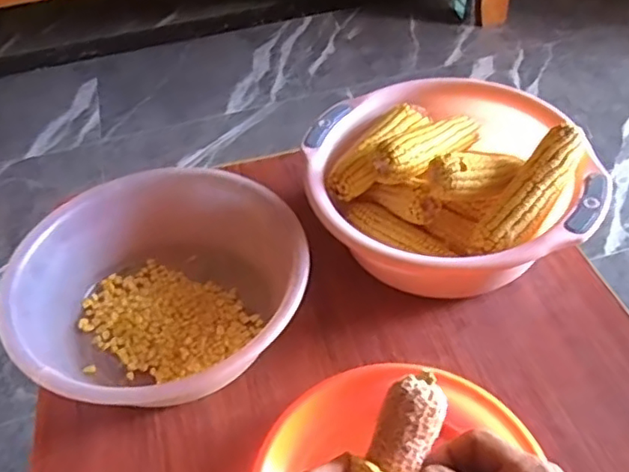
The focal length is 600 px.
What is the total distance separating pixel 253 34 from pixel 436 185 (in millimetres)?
1581

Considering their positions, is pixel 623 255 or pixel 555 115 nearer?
pixel 555 115

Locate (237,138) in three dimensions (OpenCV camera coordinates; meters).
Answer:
(-0.209, -0.264, 1.637)

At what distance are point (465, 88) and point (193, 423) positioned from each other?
49.1cm

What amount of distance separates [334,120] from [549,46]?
1.73 metres

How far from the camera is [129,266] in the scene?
2.277ft

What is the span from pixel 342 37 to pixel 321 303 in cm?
161.1

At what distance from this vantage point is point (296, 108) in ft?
5.65

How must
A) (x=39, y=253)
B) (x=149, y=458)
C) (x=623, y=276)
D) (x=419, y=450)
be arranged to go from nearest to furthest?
(x=419, y=450) < (x=149, y=458) < (x=39, y=253) < (x=623, y=276)

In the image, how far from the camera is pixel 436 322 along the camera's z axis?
24.48 inches

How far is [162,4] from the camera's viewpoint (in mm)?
2101

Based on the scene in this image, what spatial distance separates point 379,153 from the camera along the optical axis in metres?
0.63

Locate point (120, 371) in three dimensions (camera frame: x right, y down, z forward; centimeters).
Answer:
(-19.1, 13.3, 58.9)

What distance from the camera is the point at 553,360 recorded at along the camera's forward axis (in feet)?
1.90

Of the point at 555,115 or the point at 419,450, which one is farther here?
the point at 555,115

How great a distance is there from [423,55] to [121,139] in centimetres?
99.4

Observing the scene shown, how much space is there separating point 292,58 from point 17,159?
0.86 meters

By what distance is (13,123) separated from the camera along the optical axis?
172.7 centimetres

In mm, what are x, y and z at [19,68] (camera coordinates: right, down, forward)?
(-1002, -567, 2047)

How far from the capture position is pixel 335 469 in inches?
13.38

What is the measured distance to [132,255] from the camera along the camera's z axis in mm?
696

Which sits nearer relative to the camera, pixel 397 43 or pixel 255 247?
pixel 255 247

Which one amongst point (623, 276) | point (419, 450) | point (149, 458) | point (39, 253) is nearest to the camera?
point (419, 450)
